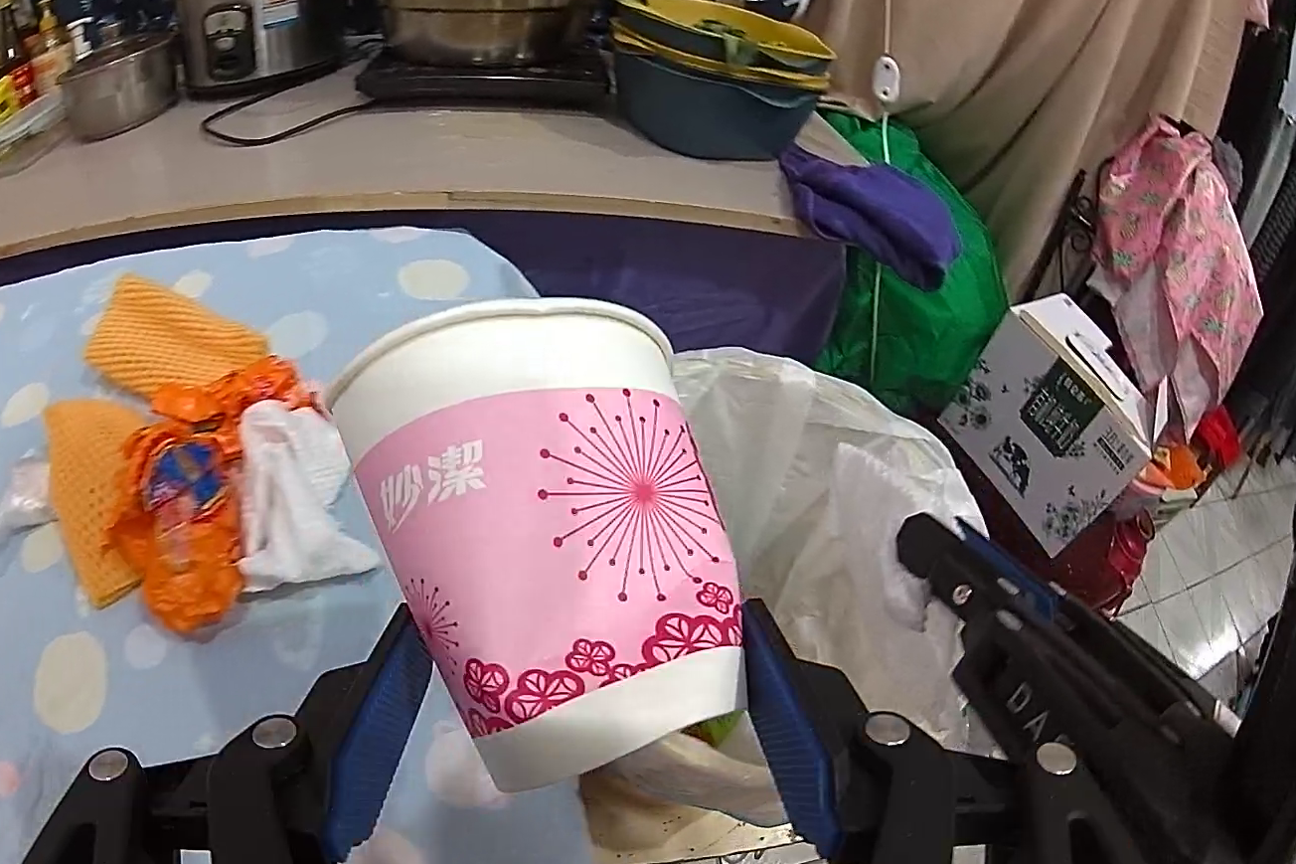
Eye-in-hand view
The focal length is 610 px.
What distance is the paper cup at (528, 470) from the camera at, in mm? Roughly 102 mm from the viewpoint.
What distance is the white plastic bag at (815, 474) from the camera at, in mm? Roughly 388 mm from the viewpoint.
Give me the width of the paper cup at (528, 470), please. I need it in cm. 6.1 cm, roughly.
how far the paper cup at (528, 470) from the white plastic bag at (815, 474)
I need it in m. Straight line: 0.331 m.
